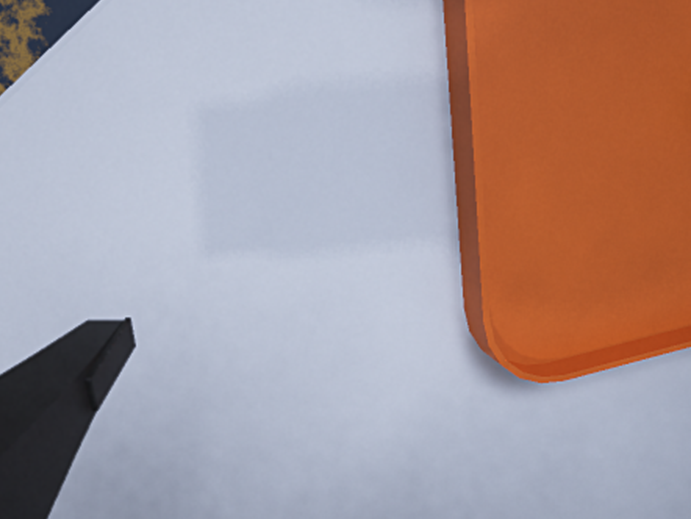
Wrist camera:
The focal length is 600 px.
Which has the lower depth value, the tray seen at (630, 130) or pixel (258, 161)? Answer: pixel (258, 161)
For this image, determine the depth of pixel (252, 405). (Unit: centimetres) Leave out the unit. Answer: 17.5
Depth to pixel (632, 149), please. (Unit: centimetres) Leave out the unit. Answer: 18.6
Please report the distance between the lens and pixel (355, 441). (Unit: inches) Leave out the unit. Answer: 7.4
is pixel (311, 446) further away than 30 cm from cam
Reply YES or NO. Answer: NO
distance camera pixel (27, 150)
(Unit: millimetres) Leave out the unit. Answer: 144
